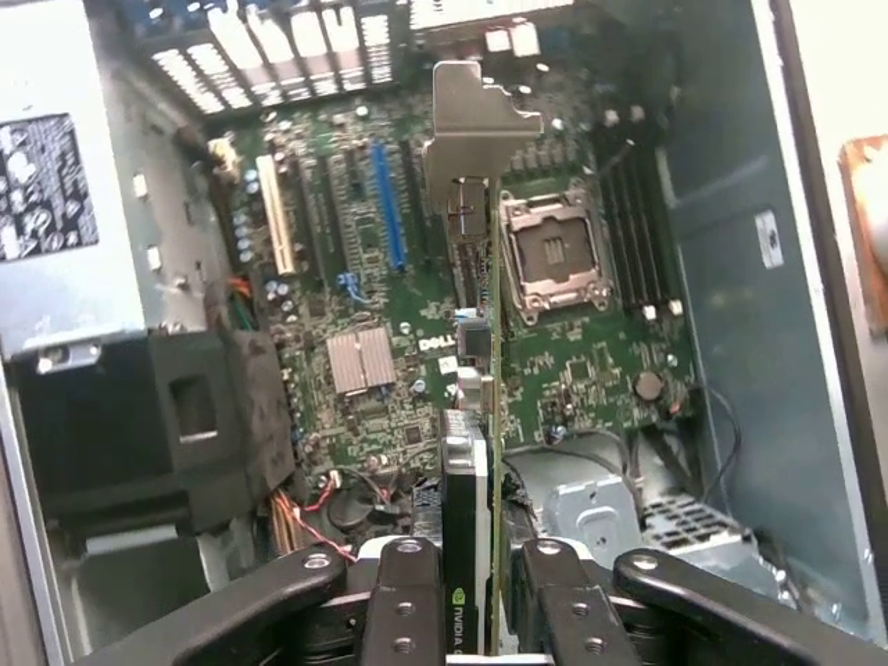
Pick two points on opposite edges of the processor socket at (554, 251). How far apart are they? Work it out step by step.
Actual size ≈ 8.3 cm
Endpoints: (543, 196), (565, 305)
Size in the image = sqrt((565 - 543)^2 + (305 - 196)^2) = 111 px
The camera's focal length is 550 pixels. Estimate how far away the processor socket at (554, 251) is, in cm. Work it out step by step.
Distance = focal length * actual size / size in the image = 550 * 8.3 / 111 = 41.1 cm
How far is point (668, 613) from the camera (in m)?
0.093
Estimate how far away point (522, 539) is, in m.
0.119
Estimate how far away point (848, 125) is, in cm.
43.7
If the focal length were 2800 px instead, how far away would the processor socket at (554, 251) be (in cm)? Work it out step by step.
Distance = focal length * actual size / size in the image = 2800 * 8.3 / 111 = 209.4 cm
